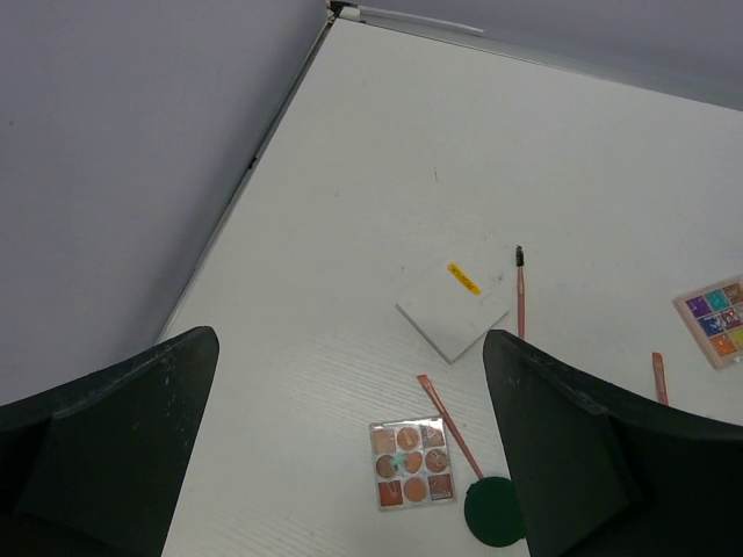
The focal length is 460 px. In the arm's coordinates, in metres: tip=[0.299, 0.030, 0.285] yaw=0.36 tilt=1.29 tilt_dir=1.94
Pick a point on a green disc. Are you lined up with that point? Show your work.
Green disc: pixel (493, 516)
Spot straight below the gripper: (371, 427)
Error right in the picture: about 0.098 m
Error up in the picture: about -0.069 m
Picture right, in the arm's axes = (cos(yaw), sin(yaw)) = (cos(0.36), sin(0.36)) = (0.936, 0.352)
Picture up, in the arm's axes = (-sin(yaw), cos(yaw)) = (-0.352, 0.936)
Move = error right * picture right + error up * picture up = 0.098 * (0.936, 0.352) + (-0.069) * (-0.352, 0.936) = (0.116, -0.030) m
Goal = tip + move = (0.299, 0.030) + (0.116, -0.030) = (0.415, 0.000) m
Distance to move = sqrt(0.116^2 + (-0.030)^2) = 0.120 m
Lined up (within 0.02 m)? 0.120 >= 0.02, so no
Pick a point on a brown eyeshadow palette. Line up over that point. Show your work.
Brown eyeshadow palette: pixel (413, 476)
Spot straight below the gripper: (371, 427)
Error right in the picture: about 0.035 m
Error up in the picture: about -0.039 m
Picture right, in the arm's axes = (cos(yaw), sin(yaw)) = (cos(0.36), sin(0.36)) = (0.936, 0.352)
Picture up, in the arm's axes = (-sin(yaw), cos(yaw)) = (-0.352, 0.936)
Move = error right * picture right + error up * picture up = 0.035 * (0.936, 0.352) + (-0.039) * (-0.352, 0.936) = (0.046, -0.024) m
Goal = tip + move = (0.299, 0.030) + (0.046, -0.024) = (0.345, 0.006) m
Distance to move = sqrt(0.046^2 + (-0.024)^2) = 0.052 m
Already lined up (within 0.02 m)? 0.052 >= 0.02, so no
